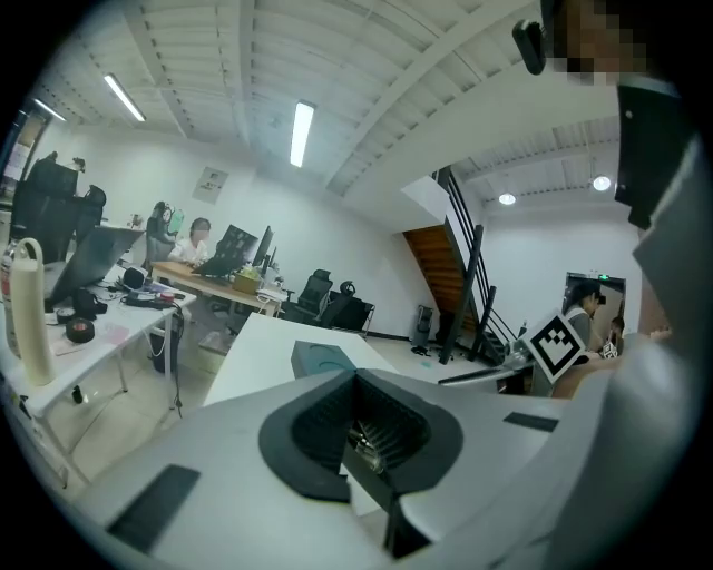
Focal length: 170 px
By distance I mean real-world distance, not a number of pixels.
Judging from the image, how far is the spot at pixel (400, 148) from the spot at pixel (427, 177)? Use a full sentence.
The distance of the spot at pixel (400, 148) from the spot at pixel (427, 177) is about 1.03 m.
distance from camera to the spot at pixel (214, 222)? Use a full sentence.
The spot at pixel (214, 222) sits 2.46 m from the camera.
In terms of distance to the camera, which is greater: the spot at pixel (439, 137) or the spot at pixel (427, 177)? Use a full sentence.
Ranking the spot at pixel (439, 137) and the spot at pixel (427, 177) by depth, the farther comes out as the spot at pixel (427, 177).
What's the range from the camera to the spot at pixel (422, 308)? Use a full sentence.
Relative to the camera, the spot at pixel (422, 308) sits at a depth of 5.21 m.
